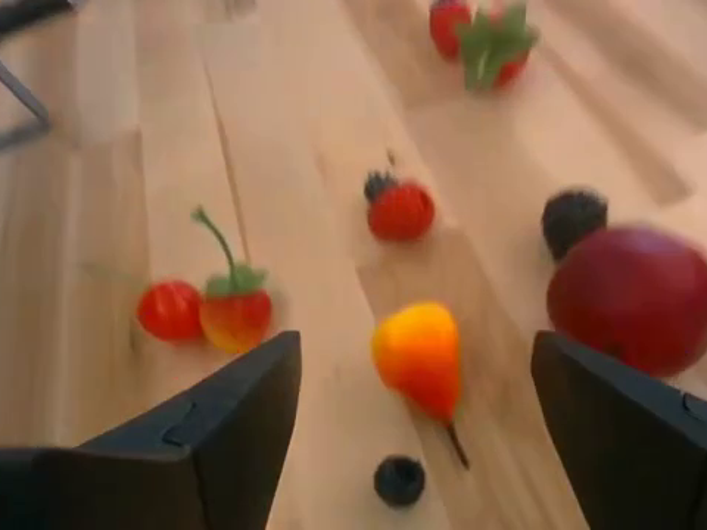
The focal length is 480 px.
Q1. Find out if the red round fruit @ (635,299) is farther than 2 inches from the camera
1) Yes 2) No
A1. 1

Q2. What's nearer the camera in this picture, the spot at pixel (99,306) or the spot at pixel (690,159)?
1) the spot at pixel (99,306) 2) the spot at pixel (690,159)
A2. 2

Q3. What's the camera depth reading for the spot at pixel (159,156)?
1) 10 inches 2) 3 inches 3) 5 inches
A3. 1

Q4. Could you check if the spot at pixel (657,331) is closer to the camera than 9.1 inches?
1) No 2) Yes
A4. 2

